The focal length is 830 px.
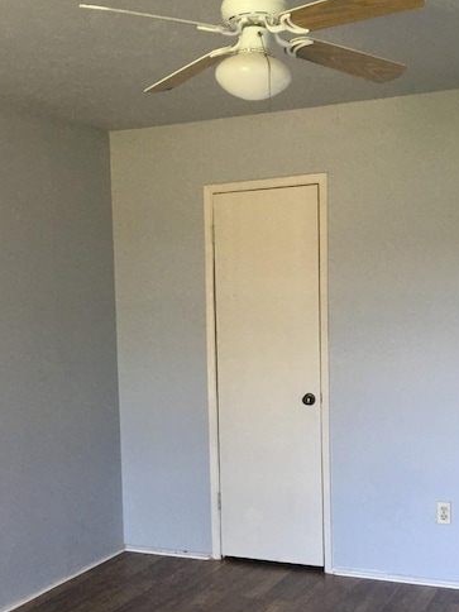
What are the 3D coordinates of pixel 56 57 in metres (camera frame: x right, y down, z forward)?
(-0.69, -0.98, 3.36)

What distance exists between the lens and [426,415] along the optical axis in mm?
4173

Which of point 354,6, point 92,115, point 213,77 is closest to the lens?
point 354,6

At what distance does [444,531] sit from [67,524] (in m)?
1.97

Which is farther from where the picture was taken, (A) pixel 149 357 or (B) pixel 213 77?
(A) pixel 149 357

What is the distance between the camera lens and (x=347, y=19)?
2.12 meters

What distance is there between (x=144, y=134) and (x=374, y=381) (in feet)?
6.24

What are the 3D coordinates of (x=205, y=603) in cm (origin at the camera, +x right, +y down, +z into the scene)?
(-12, 146, 396)

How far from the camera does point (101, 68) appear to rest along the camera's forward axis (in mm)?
3543

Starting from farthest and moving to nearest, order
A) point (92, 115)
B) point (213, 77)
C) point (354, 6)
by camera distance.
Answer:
point (92, 115) → point (213, 77) → point (354, 6)

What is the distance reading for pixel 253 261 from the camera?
180 inches

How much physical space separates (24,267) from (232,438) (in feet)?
4.85

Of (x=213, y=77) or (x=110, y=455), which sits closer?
(x=213, y=77)

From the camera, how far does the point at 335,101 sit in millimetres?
4288

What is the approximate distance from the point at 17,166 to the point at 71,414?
1317 millimetres

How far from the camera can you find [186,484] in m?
4.73

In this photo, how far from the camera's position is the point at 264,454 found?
4.55m

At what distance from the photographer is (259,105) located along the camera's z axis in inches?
168

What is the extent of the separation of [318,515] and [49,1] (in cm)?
288

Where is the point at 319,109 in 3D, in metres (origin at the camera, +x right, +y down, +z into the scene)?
(0.46, -1.01, 4.40)

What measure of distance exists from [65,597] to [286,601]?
3.66 feet

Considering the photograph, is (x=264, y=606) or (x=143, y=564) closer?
(x=264, y=606)

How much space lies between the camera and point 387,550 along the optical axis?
4.25 metres
